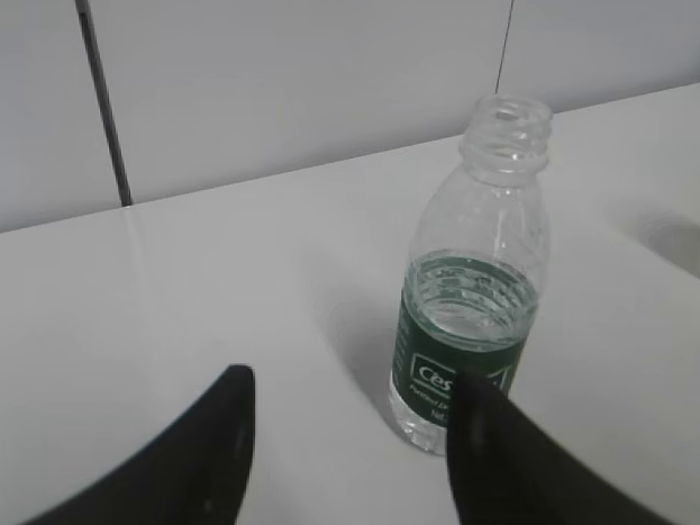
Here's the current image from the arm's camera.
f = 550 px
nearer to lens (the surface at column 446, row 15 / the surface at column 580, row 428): The surface at column 580, row 428
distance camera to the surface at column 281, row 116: 501 mm
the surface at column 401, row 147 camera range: 592 mm
